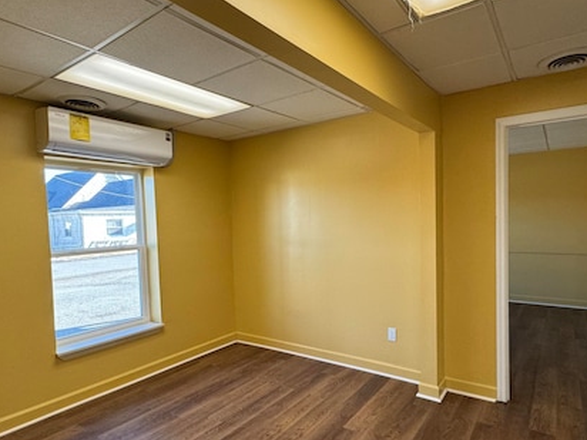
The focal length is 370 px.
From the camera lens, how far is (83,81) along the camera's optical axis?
2.52 metres

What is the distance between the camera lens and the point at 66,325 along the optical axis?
309 cm

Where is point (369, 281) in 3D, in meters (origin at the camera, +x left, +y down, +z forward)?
(-0.72, 0.58, 3.40)

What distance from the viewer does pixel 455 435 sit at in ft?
7.61

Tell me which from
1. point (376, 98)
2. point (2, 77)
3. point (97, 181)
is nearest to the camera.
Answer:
point (376, 98)

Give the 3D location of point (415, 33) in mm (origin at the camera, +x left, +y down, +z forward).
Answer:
(-642, -967, 1949)

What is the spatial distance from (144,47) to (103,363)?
2.55 meters

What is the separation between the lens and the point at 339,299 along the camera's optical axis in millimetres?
3589

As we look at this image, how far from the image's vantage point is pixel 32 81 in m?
2.47

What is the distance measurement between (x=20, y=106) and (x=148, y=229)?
138cm

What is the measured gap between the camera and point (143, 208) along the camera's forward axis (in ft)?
12.2

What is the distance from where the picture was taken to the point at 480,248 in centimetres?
276

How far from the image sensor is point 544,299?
18.3ft

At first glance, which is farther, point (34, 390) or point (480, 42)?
point (34, 390)

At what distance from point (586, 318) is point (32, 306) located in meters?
6.20

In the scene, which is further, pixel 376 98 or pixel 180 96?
pixel 180 96

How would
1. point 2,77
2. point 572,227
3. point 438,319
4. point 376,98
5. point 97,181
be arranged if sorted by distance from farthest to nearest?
point 572,227 > point 97,181 > point 438,319 > point 2,77 > point 376,98

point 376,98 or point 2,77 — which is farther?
point 2,77

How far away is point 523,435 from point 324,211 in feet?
7.73

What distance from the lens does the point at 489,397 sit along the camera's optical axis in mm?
2732

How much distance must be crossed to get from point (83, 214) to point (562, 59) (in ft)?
12.2

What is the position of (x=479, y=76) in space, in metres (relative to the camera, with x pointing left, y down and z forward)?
(-1.28, -0.98, 2.52)

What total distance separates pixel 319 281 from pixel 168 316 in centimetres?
153
